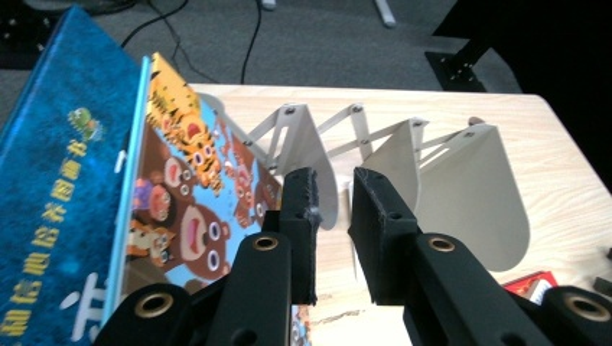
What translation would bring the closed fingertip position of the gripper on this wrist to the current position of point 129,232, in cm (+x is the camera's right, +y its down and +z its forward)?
(-7.9, 1.6, 0.9)

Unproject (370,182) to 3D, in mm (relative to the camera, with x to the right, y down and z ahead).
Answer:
(19, 3, 95)

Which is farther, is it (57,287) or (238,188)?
(238,188)

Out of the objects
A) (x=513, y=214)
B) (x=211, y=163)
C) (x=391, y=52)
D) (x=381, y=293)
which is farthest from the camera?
(x=391, y=52)

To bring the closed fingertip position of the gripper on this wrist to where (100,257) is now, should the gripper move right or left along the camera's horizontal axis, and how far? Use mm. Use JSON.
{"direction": "left", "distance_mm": 85}

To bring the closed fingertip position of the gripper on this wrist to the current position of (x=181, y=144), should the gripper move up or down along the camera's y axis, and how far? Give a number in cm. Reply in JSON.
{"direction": "up", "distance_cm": 2.3}

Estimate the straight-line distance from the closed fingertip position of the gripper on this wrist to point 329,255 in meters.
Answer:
0.286

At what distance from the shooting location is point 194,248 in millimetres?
165

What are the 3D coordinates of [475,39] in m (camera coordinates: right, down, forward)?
(0.885, -0.697, 1.622)

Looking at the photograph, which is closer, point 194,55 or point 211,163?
point 211,163

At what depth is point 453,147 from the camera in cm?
34.0

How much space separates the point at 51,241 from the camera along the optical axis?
98mm

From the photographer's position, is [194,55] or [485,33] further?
[485,33]

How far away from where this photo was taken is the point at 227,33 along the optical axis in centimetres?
146.4

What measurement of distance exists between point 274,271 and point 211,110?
18.5 centimetres

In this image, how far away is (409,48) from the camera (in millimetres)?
1853

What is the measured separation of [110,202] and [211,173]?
0.082 meters

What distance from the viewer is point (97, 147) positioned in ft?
0.394

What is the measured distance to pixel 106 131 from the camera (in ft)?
0.412

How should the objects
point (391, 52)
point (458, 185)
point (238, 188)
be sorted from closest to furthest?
point (238, 188) → point (458, 185) → point (391, 52)

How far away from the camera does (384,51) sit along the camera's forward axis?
5.800ft

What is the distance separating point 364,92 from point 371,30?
1.495m

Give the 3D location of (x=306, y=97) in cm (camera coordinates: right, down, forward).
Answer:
(0.1, -12.0, 49.5)

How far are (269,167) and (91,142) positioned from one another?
0.226 m

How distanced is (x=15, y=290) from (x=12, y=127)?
0.155 feet

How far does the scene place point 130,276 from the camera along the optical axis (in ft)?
0.395

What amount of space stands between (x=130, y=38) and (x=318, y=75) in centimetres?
82.0
